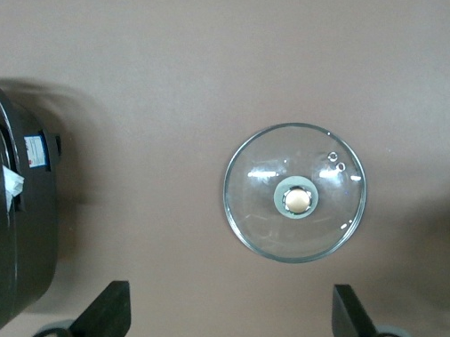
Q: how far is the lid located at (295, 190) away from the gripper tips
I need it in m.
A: Distance from the claw tips to the lid located at (295, 190) is estimated at 0.371m.
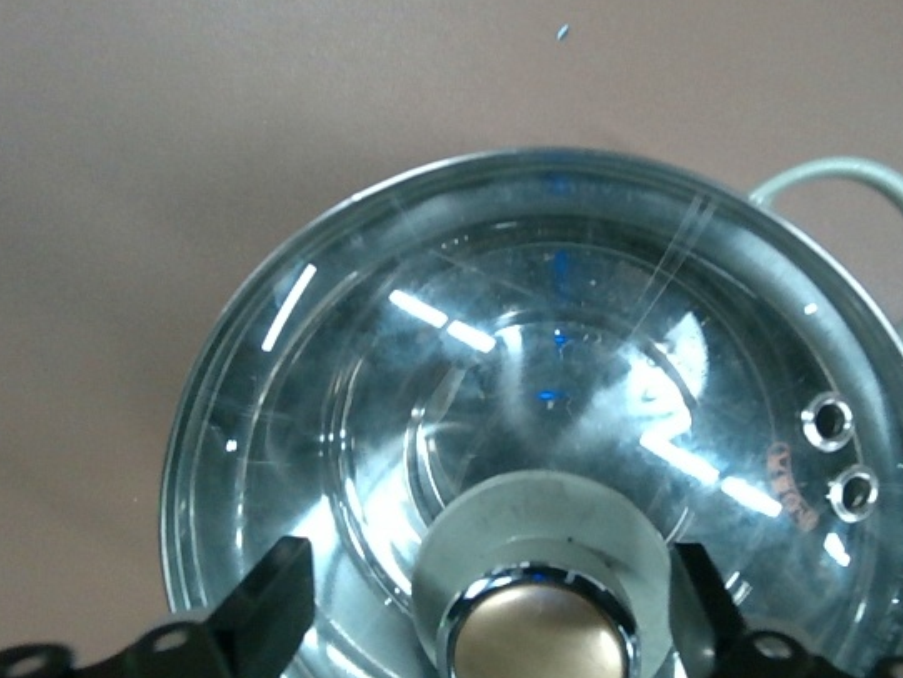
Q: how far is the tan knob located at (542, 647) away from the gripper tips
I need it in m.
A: Distance from the claw tips to the tan knob located at (542, 647) is estimated at 0.026m.
